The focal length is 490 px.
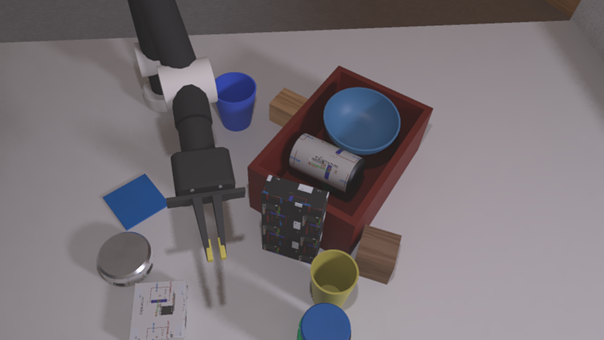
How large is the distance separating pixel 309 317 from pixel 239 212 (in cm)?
27.3

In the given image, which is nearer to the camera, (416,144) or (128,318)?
(128,318)

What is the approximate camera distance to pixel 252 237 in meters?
0.86

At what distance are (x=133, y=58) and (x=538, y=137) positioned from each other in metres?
0.90

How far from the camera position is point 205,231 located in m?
0.59

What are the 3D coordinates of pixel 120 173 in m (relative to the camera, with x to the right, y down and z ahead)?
(-0.341, 0.007, 0.927)

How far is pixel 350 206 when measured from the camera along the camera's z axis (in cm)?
90.5

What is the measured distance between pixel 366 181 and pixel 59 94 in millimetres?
666

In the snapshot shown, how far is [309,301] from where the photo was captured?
79.5cm

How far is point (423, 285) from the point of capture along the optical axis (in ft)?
2.70

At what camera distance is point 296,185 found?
0.72m

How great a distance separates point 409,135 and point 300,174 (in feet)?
0.71

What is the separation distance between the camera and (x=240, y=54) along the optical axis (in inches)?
45.03

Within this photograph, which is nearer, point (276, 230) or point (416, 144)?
point (276, 230)

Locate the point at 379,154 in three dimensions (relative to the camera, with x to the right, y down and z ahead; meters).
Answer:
(0.155, -0.031, 0.982)

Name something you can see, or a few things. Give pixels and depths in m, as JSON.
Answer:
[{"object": "cup", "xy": [235, 92], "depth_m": 1.004}, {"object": "can", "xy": [326, 162], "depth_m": 0.831}, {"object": "box", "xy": [292, 218], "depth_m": 0.737}, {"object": "cube", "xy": [377, 253], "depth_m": 0.783}]

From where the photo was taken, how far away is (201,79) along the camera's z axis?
676mm

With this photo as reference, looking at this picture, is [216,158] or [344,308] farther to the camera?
[344,308]
